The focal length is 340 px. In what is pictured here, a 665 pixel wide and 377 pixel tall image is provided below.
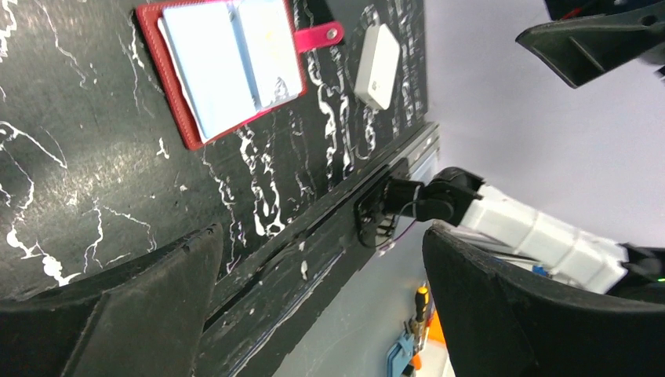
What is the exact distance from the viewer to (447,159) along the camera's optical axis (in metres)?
0.80

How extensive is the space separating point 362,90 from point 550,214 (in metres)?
0.54

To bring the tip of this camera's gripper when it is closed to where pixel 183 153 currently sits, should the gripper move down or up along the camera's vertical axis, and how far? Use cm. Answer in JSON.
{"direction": "up", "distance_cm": 4.8}

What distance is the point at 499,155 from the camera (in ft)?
2.39

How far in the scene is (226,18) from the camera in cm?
27.2

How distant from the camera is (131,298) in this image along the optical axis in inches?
3.21

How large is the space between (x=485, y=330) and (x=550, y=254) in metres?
0.45

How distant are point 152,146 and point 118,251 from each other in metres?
0.08

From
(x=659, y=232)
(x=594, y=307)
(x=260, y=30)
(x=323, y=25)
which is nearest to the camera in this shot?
(x=594, y=307)

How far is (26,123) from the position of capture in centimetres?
18.5

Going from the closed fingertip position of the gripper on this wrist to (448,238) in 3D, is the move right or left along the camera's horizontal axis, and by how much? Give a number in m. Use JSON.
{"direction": "right", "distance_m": 0.047}

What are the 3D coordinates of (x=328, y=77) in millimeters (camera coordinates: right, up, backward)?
(3, 141, -418)

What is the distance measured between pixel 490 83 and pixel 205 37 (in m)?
0.60

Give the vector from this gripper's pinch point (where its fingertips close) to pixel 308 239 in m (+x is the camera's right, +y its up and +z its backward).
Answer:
(-0.020, -0.043, -0.280)

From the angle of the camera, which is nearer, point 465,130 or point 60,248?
point 60,248

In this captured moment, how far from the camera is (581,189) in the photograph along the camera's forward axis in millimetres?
674

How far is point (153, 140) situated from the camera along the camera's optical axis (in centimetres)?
24.5

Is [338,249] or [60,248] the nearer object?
[60,248]

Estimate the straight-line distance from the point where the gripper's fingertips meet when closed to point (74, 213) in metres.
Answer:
0.17

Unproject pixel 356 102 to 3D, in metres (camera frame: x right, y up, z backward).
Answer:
(0.042, 0.126, -0.479)

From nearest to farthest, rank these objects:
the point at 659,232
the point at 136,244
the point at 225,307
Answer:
the point at 136,244 < the point at 225,307 < the point at 659,232

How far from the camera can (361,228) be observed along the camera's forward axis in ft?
1.72

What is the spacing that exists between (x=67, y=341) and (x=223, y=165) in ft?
0.81

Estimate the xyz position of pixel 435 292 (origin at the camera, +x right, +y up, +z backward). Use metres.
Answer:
(0.043, -0.040, -0.133)

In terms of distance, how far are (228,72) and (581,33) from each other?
281mm

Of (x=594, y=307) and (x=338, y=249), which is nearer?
(x=594, y=307)

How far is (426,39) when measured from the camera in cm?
68.4
